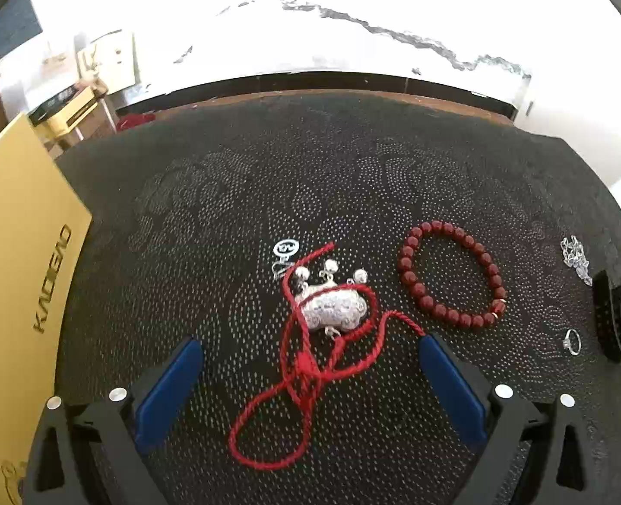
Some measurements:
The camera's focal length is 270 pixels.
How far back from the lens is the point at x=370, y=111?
223 mm
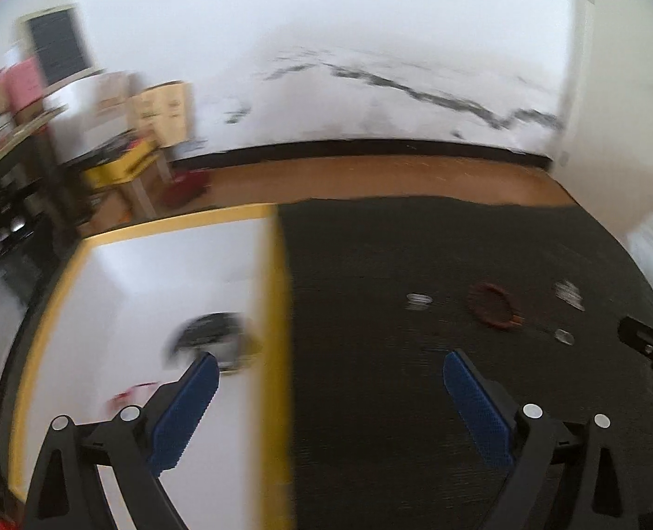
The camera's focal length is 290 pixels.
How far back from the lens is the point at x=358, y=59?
1123 mm
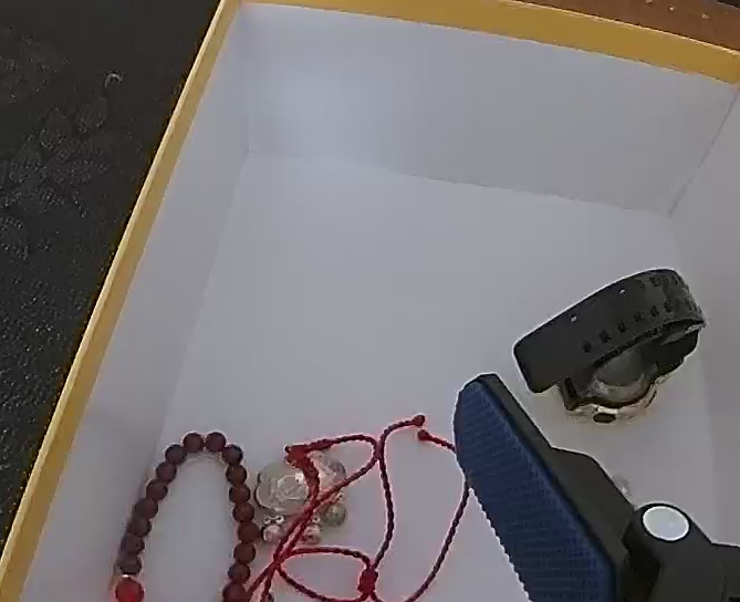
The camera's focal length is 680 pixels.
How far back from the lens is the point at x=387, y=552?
233 mm
